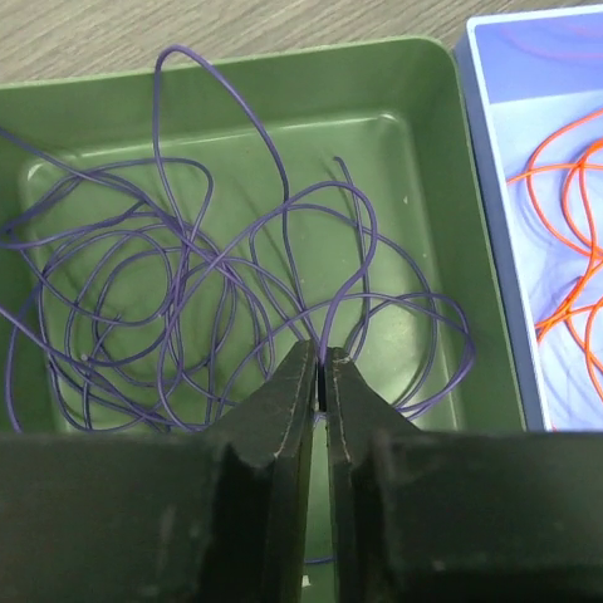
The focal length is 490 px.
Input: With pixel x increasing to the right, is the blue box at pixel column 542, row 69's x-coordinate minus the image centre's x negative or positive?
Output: Positive.
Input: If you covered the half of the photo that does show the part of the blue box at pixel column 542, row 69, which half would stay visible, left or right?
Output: Left.
